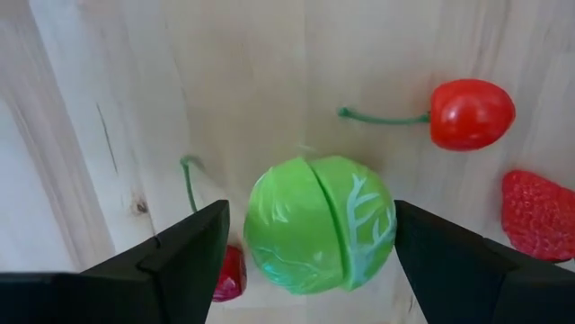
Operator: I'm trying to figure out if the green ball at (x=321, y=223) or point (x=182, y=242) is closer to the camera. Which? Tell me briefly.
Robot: Weighing the green ball at (x=321, y=223) against point (x=182, y=242) for camera distance, the nearer is point (x=182, y=242).
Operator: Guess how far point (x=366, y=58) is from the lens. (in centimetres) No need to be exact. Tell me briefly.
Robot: Point (x=366, y=58) lies at roughly 10cm from the camera.
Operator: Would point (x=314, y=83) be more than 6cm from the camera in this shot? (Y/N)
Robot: Y
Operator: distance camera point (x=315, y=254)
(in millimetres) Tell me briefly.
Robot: From where the picture was taken, point (x=315, y=254) is about 91mm away.
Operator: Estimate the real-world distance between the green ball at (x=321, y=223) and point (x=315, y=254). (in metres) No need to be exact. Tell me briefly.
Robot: As the crow flies, the green ball at (x=321, y=223) to point (x=315, y=254) is 0.01m.
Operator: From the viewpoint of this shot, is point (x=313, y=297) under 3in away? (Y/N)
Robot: N
